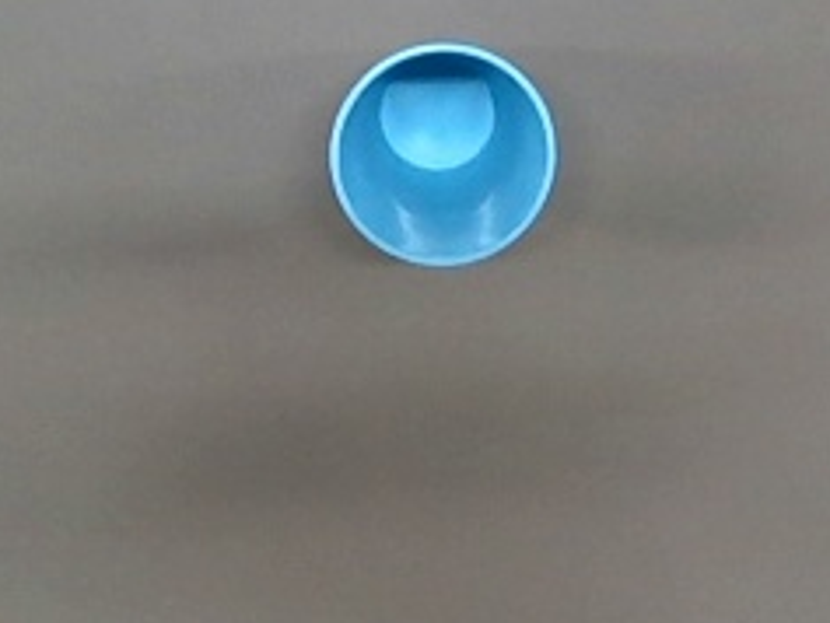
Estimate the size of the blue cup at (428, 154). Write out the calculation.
Actual size ~ 8.8 cm
Opposite edges: (330, 154), (555, 154)
Size in pixels = 555 - 330 = 225 px
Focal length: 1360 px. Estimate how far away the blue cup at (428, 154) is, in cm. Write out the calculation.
Depth = focal length * actual size / size in pixels = 1360 * 8.8 / 225 = 53.2 cm
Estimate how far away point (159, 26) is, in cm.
55.6
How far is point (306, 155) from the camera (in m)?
0.58
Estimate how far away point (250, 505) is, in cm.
61.9
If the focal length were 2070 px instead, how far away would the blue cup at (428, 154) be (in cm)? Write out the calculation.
Depth = focal length * actual size / size in pixels = 2070 * 8.8 / 225 = 81.0 cm
